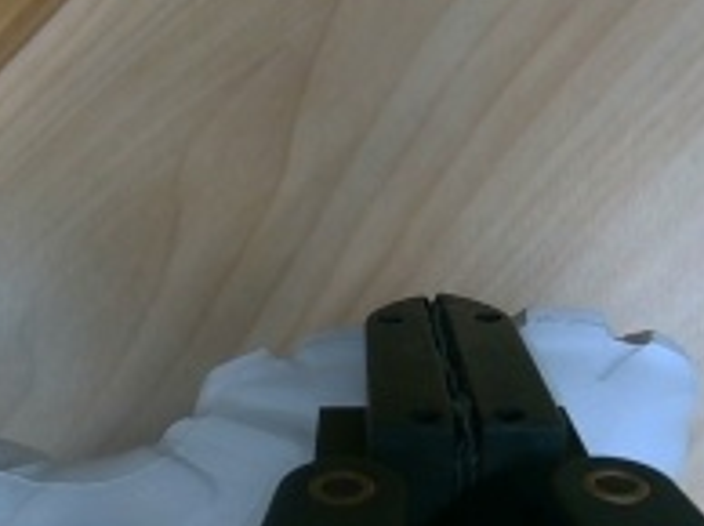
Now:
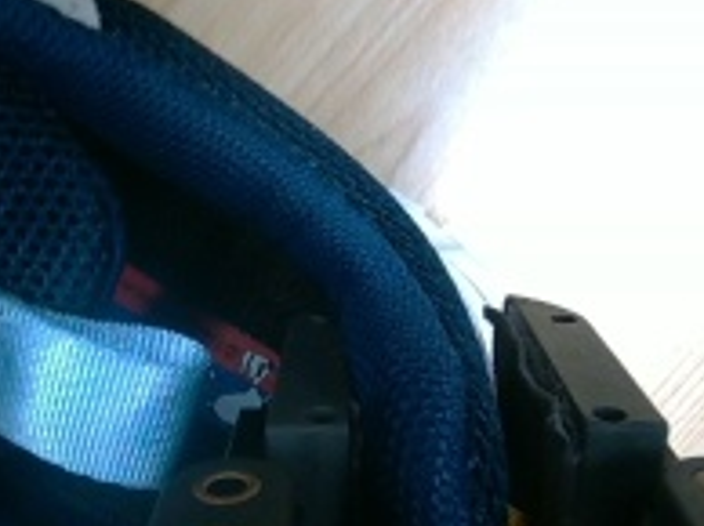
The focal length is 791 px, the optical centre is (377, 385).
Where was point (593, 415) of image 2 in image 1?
on the gripper
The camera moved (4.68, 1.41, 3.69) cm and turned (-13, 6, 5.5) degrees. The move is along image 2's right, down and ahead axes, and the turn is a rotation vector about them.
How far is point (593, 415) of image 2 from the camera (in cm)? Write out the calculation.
Match in image 1: it moves with the camera, so can't triangulate
Depth by eye ~ 8.2 cm
